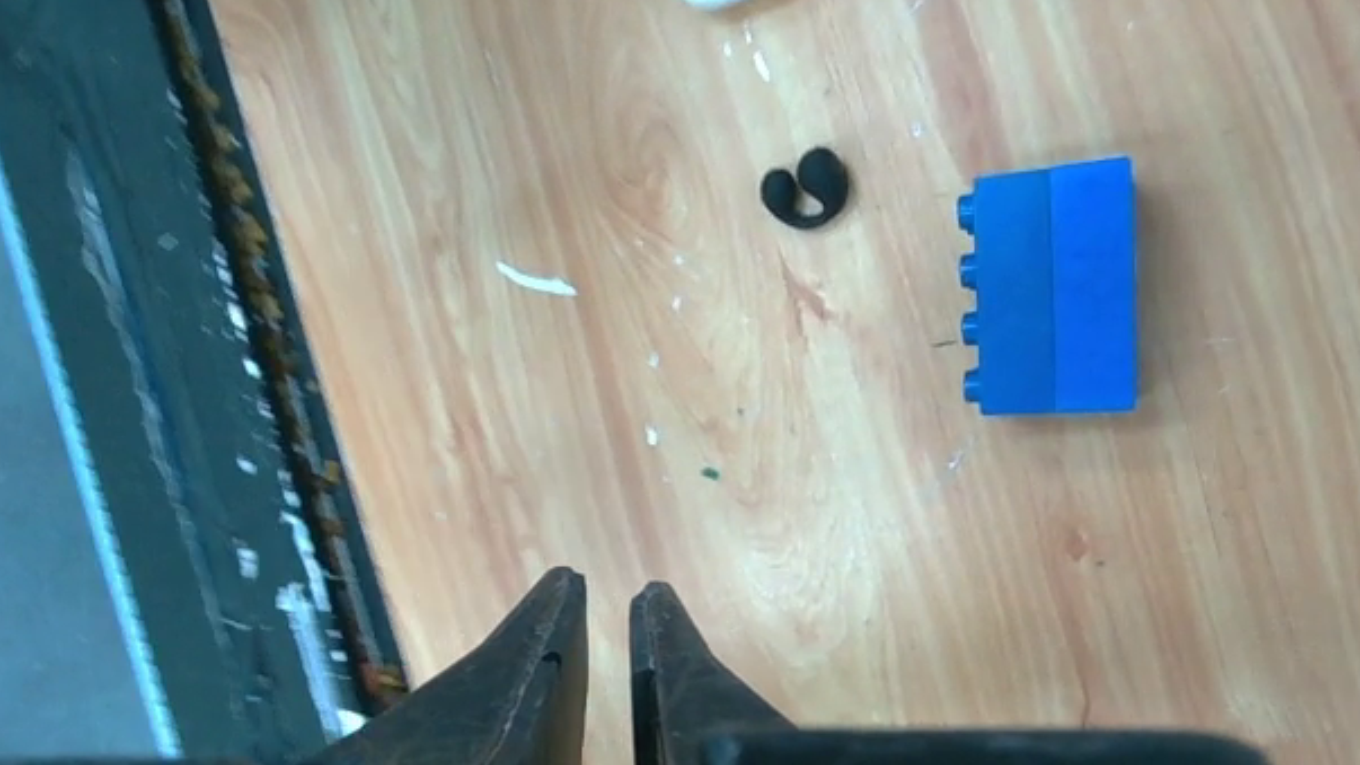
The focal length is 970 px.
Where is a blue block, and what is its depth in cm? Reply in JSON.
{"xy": [1049, 220], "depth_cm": 25.0}
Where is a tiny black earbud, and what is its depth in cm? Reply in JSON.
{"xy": [824, 174], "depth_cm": 29.2}
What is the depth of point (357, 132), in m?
0.376
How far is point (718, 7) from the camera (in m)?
0.301
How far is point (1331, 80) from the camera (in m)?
0.247
